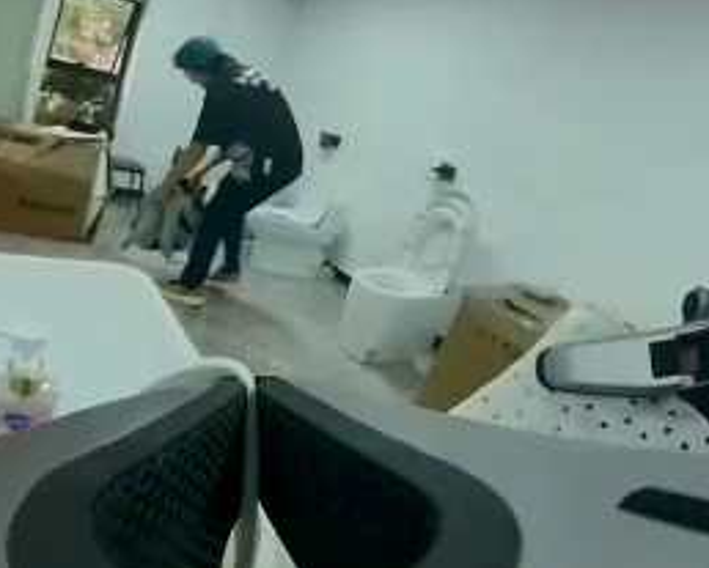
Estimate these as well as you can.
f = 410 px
### Point x=314, y=31 — depth?
11.4 ft.

### what depth is point x=221, y=237 at
6.9 ft.

### Can you tell how far point x=119, y=358 is from the camera?
2.4 ft.

### Okay, how far behind point x=243, y=174 does point x=83, y=72 sit?
3.1 ft.

### How far away from the viewer does point x=479, y=275 sit?
8.6 ft.

### What's the straight distance from point x=243, y=174 over to point x=221, y=237?
1.3 ft.

### What is the true 3D distance from point x=119, y=358 to point x=83, y=72?
11.3 ft.

